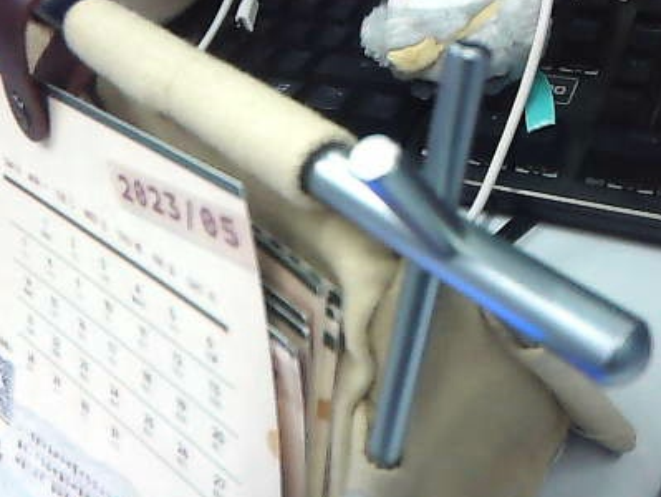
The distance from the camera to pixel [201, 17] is 14.0 in.
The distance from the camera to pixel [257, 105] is 4.2 in.
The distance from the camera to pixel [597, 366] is 2.9 in.
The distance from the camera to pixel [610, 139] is 9.9 in.
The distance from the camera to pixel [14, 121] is 6.9 in.
